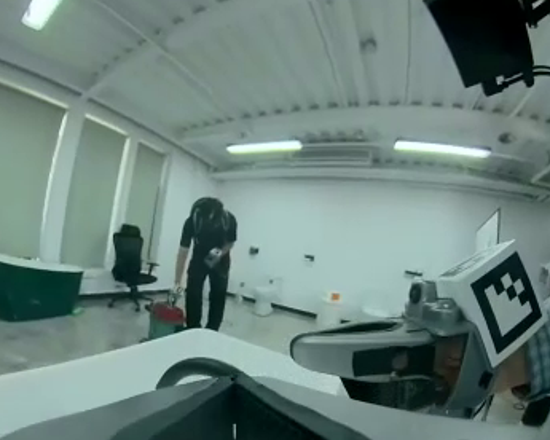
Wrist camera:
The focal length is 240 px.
the surface at (66, 171) camera range: 7.9 feet
depth excess of the surface at (102, 302) over the surface at (109, 324): 2.0 feet
farther from viewpoint the surface at (212, 50) vs the surface at (434, 149): The surface at (434, 149)
the surface at (149, 78) observed depth: 8.4 feet
depth reading for the surface at (432, 139): 10.5 feet
